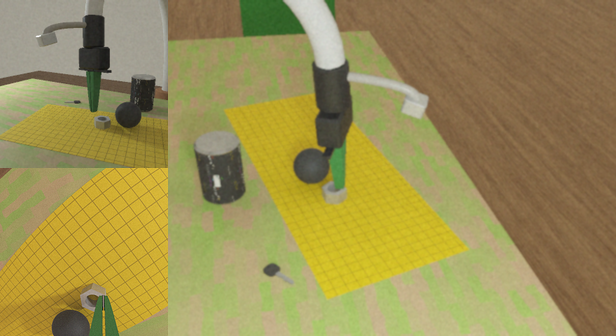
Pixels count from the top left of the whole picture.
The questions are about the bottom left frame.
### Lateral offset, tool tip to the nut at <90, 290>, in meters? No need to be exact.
Looks like 0.02 meters to the left.

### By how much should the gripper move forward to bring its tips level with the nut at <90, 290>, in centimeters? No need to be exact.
It's 2 centimeters.

